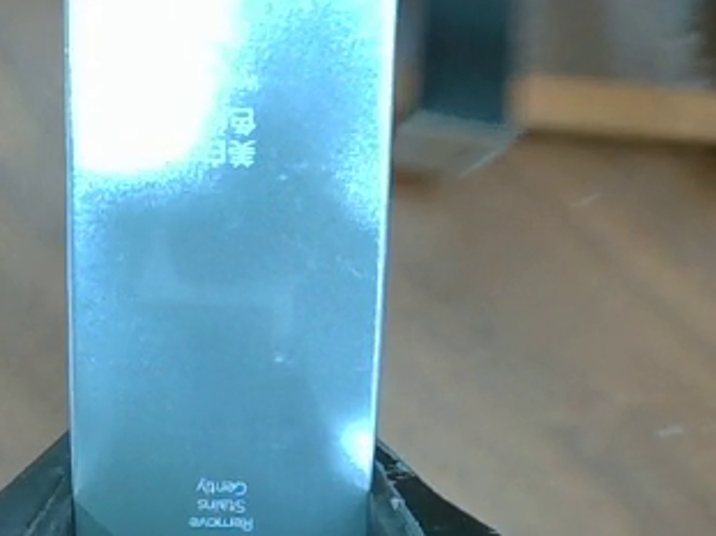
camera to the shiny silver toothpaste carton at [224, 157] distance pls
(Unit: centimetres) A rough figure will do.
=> around 10cm
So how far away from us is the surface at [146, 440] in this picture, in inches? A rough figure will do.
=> around 4in
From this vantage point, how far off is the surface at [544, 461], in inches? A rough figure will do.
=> around 15in
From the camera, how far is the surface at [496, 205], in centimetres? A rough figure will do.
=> around 41cm
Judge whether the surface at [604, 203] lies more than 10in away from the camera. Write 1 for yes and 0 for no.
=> 1
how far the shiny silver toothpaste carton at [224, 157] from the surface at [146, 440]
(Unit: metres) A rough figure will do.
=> around 0.03m
